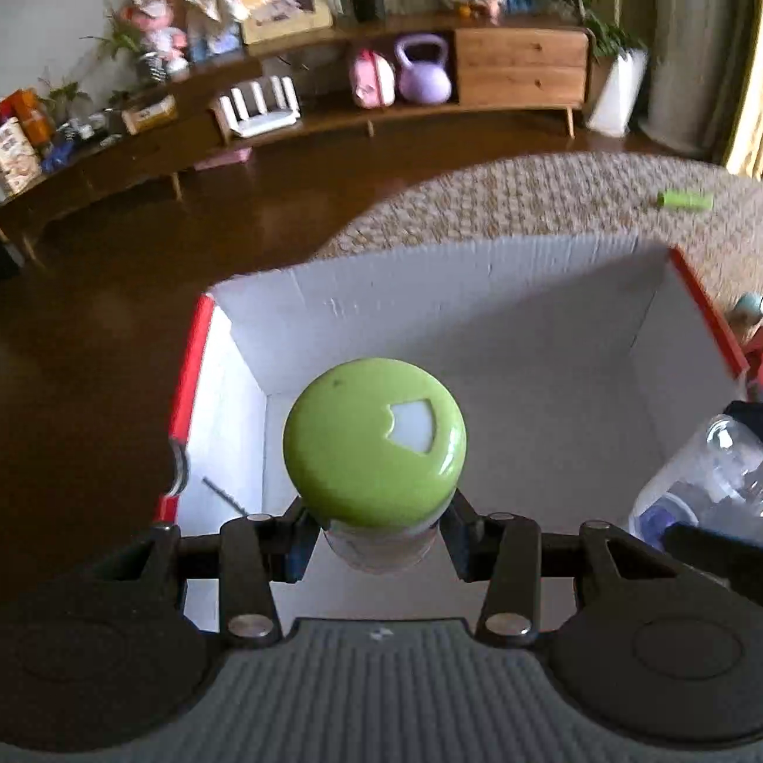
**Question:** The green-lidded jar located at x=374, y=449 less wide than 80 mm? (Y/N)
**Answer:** Y

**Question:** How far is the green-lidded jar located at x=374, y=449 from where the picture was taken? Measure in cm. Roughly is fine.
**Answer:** 9 cm

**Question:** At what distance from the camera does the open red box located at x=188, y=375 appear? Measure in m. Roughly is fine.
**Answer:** 0.20 m

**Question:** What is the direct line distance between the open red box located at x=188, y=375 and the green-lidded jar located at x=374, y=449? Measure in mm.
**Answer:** 141 mm

